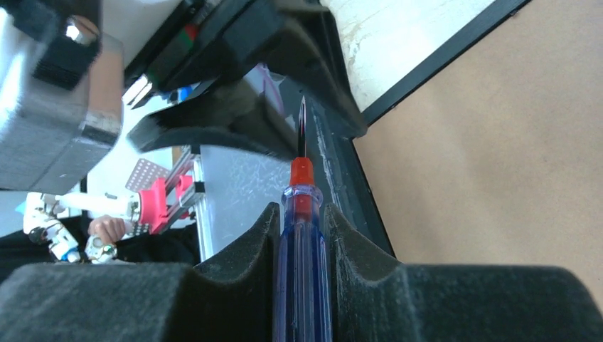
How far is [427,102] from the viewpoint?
298 mm

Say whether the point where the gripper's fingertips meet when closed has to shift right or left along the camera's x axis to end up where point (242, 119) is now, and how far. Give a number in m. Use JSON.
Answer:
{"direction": "left", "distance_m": 0.037}

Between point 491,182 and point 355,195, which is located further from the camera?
point 355,195

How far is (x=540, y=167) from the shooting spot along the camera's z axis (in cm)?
22.5

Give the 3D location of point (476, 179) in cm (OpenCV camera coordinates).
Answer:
(14.3, 0.2, 26.1)

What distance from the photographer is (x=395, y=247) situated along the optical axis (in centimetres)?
32.3

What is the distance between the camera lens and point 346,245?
0.090m

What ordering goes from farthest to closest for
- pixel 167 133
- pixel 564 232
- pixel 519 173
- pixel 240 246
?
pixel 519 173 → pixel 564 232 → pixel 167 133 → pixel 240 246

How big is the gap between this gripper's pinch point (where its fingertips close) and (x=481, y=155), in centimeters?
18.6

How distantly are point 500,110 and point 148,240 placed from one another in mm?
1068

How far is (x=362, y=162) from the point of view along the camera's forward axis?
36.1 centimetres

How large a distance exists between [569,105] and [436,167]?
0.106 metres

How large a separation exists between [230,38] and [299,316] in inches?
4.10

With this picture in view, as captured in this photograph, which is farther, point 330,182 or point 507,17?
point 330,182

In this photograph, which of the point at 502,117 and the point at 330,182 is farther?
the point at 330,182

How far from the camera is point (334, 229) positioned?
0.105m

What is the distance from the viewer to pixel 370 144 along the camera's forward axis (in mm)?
352

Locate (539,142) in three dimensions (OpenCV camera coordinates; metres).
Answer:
(0.172, -0.025, 0.226)

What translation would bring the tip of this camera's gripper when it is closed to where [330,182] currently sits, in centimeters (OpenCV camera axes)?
(3.3, -0.6, 27.8)

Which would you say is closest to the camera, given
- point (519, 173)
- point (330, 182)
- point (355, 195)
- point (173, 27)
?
point (173, 27)

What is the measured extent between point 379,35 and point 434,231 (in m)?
0.239

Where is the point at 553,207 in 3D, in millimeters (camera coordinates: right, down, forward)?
(176, 22, 219)

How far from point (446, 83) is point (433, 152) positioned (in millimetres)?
64

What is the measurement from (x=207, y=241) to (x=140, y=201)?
35.3cm

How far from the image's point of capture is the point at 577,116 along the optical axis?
0.209m

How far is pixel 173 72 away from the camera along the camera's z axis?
12.7 cm

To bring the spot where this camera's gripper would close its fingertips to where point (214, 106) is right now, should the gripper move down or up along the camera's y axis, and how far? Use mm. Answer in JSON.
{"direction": "up", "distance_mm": 53}
